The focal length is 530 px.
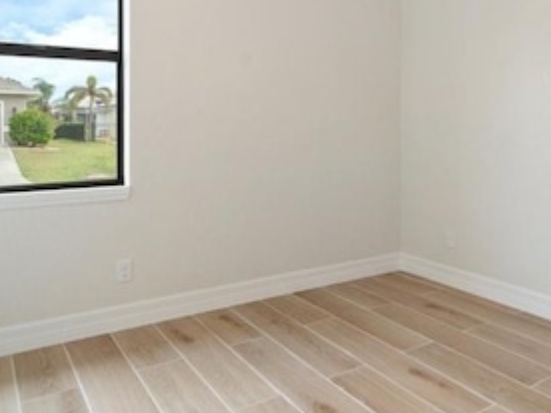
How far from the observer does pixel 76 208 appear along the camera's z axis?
314cm

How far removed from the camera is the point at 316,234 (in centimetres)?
391

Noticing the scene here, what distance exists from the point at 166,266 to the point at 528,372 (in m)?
2.09

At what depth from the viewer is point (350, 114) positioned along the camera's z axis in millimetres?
3914

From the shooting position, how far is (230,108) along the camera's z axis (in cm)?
345

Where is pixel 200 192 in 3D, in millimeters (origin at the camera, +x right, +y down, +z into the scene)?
(-436, -108, 3449)

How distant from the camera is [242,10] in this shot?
133 inches

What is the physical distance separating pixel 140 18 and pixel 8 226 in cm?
130

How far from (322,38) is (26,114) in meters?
1.91

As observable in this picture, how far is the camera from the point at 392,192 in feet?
13.8

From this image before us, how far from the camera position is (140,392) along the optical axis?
2606mm

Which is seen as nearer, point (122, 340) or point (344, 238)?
point (122, 340)

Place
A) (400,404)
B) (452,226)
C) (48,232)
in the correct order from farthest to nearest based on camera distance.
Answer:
(452,226)
(48,232)
(400,404)

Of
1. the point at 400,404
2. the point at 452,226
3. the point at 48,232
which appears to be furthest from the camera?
the point at 452,226

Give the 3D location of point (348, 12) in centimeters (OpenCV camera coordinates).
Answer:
(55, -145, 379)

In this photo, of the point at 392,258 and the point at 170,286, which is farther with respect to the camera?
the point at 392,258

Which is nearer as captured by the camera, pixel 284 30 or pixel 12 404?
pixel 12 404

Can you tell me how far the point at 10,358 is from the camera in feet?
9.95

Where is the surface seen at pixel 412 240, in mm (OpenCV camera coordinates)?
(1099, 256, 4159)

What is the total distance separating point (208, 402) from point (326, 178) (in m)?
1.86

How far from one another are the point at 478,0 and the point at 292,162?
5.60 feet

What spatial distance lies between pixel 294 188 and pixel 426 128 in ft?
3.65

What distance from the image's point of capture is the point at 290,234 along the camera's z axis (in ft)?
12.5
